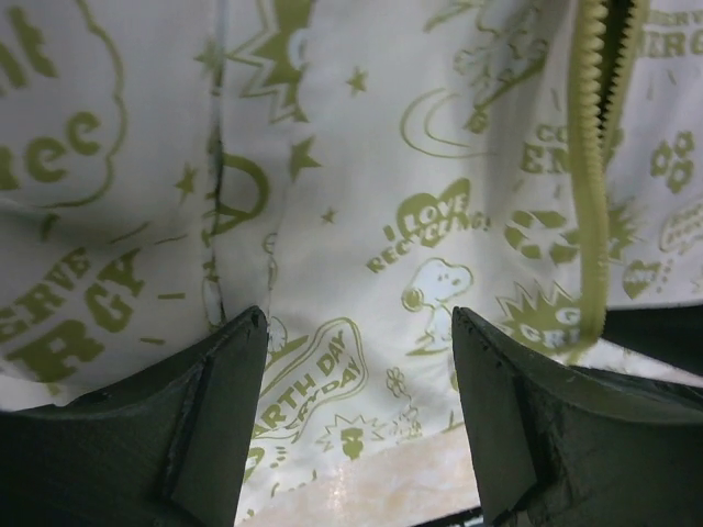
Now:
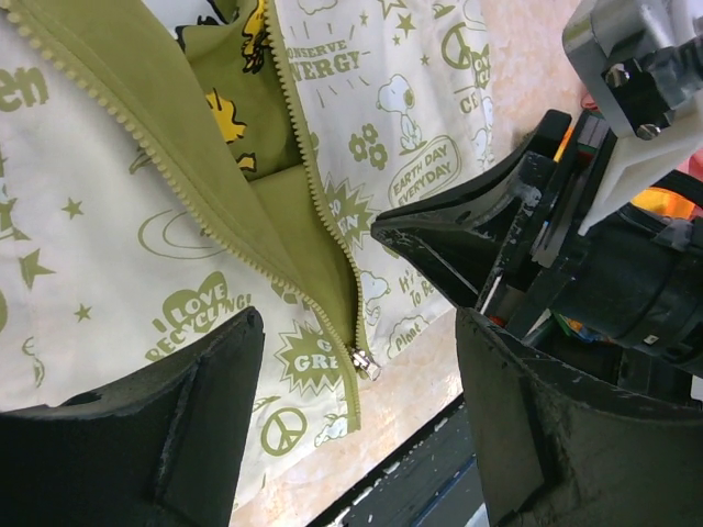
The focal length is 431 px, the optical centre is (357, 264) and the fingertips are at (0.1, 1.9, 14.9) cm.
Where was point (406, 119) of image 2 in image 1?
out of view
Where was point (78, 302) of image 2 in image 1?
[327, 203]
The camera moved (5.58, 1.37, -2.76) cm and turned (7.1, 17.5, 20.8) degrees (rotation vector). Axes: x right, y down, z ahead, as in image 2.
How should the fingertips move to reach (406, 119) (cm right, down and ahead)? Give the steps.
In image 1: out of view, so can't triangulate
Depth ≈ 29.9 cm
Right of the camera = (x − centre x) × depth / focal length = (406 − 357) × 29.9 / 431 = 3.4 cm
Down from the camera = (y − centre y) × depth / focal length = (119 − 264) × 29.9 / 431 = -10.1 cm
From the fingertips = (right, down, depth) − fingertips = (3.4, -10.1, 29.9) − (0.1, 1.9, 14.9) = (3.3, -12.0, 15.0) cm
If I closed now, would that point be between the fingertips? no
